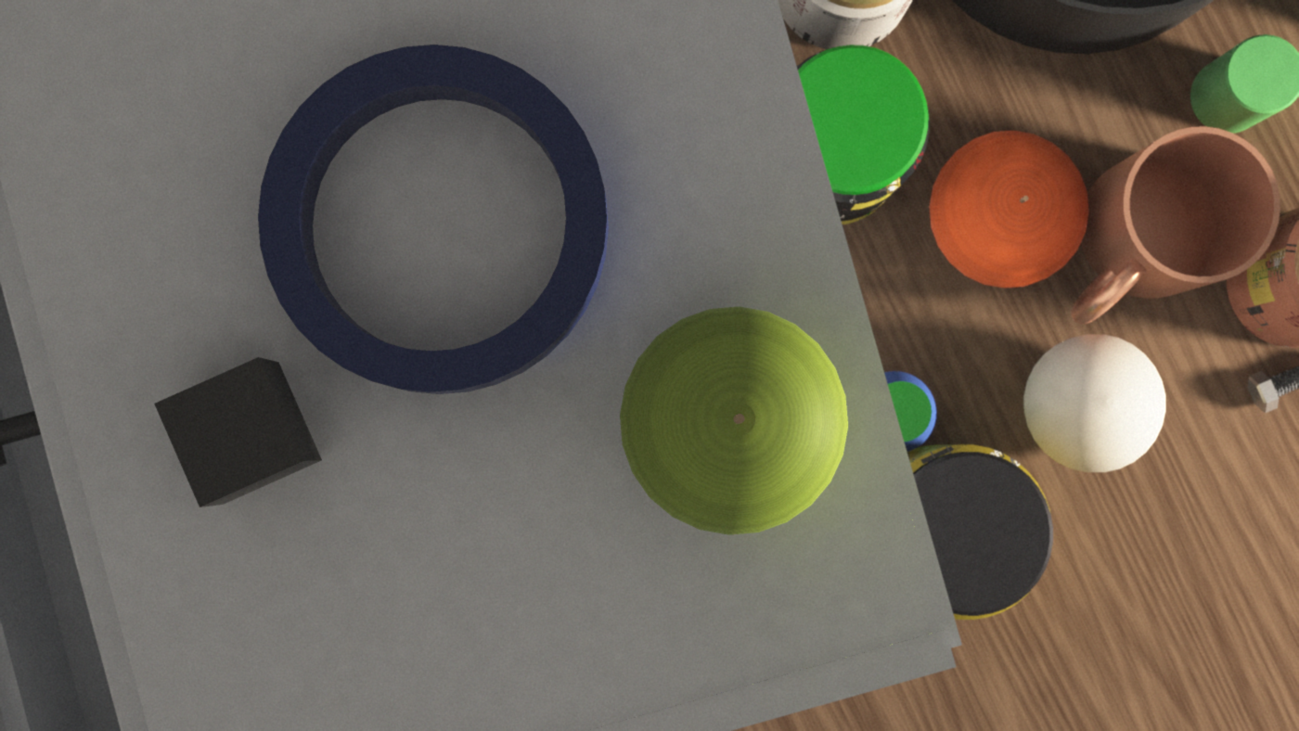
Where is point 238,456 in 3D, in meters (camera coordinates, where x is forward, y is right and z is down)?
(0.567, -0.115, 0.026)

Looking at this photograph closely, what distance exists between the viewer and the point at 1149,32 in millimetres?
1063

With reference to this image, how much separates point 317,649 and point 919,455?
1.575ft

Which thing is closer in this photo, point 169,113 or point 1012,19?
point 169,113

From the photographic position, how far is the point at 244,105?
60.3 cm

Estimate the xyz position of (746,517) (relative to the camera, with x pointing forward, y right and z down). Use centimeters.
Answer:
(55.2, 2.6, 4.1)

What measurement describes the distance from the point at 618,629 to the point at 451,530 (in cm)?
5.7

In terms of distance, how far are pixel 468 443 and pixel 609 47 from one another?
0.125 meters

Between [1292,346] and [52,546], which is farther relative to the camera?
[1292,346]

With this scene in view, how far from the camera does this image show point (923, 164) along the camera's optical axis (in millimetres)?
1101

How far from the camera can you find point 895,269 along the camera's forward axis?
1.099 metres

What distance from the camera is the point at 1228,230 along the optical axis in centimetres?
107.6

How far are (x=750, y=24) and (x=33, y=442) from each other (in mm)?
352

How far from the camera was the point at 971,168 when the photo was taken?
40.80 inches

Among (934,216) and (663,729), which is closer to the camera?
(663,729)

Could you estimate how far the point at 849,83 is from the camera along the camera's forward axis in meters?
0.975

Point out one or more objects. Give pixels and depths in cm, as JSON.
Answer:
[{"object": "ball", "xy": [1094, 403], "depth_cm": 102.4}]

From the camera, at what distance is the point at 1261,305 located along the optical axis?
1.044m
